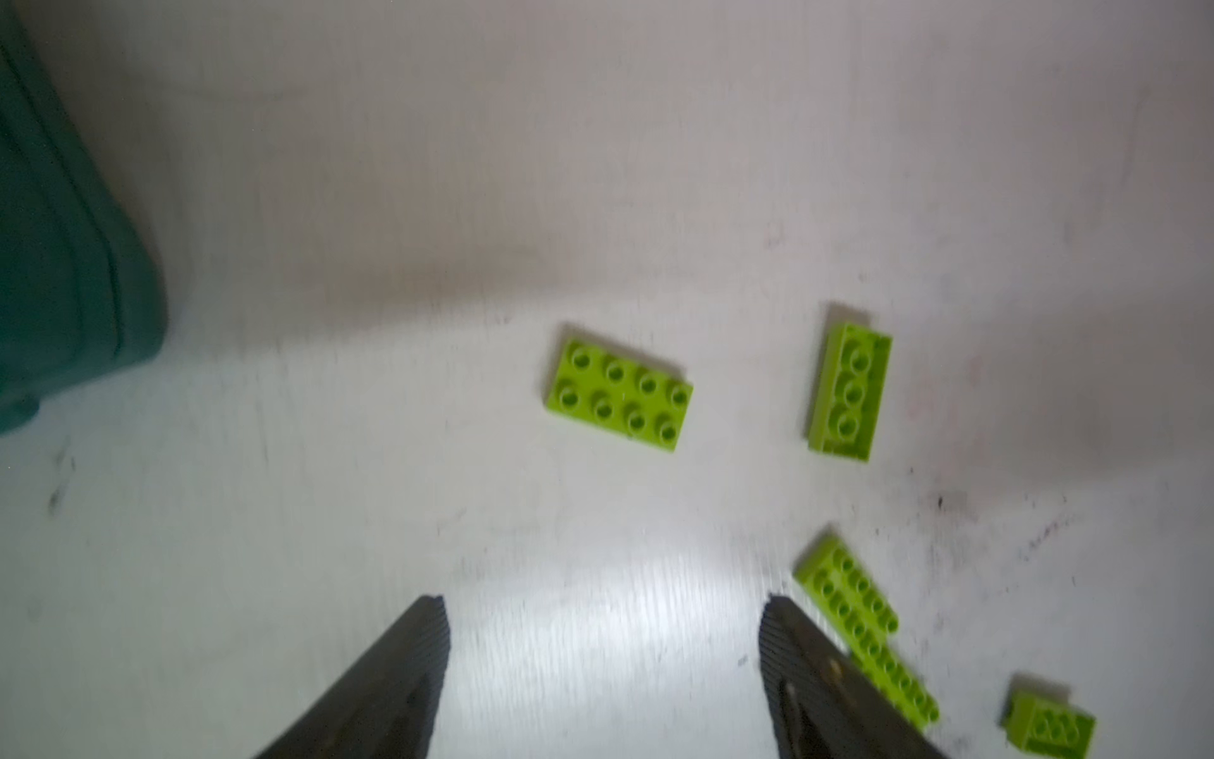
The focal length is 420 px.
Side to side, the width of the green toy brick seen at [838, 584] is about 0.03 m.
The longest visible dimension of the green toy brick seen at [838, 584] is 0.07 m.
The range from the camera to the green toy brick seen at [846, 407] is 0.22 m.
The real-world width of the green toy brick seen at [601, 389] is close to 0.03 m.
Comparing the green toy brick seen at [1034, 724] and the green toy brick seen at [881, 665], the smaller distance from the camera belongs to the green toy brick seen at [881, 665].
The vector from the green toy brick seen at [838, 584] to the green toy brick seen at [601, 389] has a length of 0.16 m.
